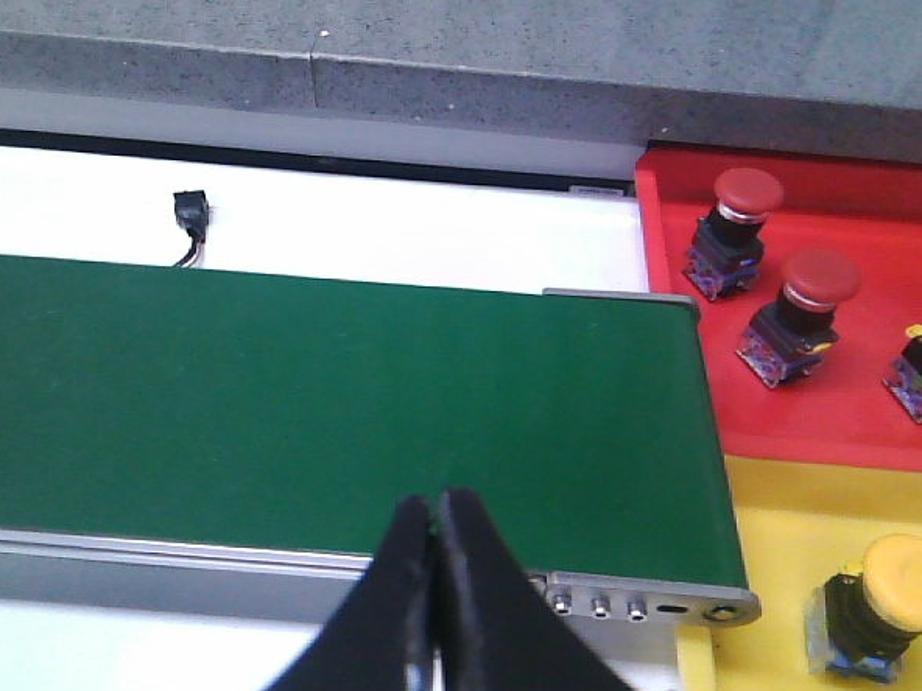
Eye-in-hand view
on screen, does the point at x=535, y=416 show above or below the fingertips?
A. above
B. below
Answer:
A
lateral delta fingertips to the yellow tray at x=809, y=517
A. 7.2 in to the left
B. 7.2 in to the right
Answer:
B
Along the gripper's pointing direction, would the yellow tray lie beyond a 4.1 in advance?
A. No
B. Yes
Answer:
B
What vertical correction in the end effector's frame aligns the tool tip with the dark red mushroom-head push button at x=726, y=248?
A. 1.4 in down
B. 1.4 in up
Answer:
A
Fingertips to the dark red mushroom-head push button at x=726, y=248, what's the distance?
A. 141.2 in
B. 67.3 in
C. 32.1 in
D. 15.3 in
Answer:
D
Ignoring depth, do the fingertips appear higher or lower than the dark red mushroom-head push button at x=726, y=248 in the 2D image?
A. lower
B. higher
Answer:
A
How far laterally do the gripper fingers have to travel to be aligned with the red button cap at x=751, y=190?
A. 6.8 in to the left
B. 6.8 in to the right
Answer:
B
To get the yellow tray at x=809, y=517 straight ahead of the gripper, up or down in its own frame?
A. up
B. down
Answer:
B
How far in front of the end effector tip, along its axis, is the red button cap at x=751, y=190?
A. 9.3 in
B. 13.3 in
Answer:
B
